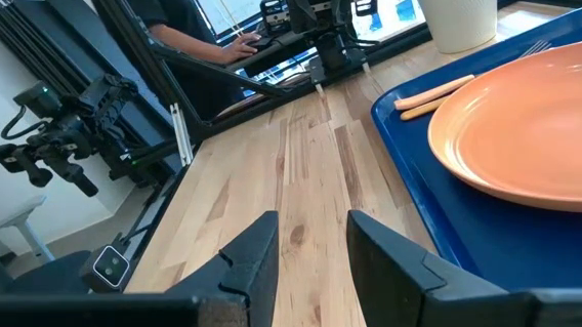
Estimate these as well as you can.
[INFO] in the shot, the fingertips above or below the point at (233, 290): Above
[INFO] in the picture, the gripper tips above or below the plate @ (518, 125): Below
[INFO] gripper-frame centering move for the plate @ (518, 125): Right by 23.1cm / down by 2.4cm
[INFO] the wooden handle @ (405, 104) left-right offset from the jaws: Right by 16.1cm
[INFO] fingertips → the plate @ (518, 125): 33.4cm
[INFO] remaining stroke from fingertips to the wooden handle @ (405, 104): 38.5cm
